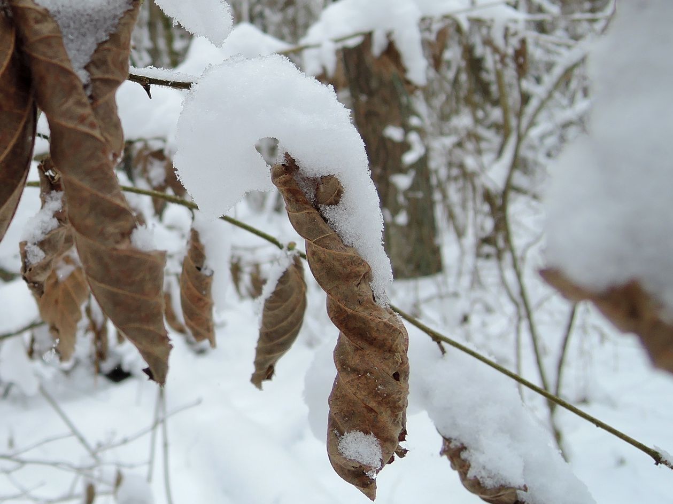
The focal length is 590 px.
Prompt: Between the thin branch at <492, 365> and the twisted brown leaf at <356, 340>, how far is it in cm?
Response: 5.9 cm.

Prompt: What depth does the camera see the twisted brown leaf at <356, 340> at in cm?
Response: 11.4 cm.

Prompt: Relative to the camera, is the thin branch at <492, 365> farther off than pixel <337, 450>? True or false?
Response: True.

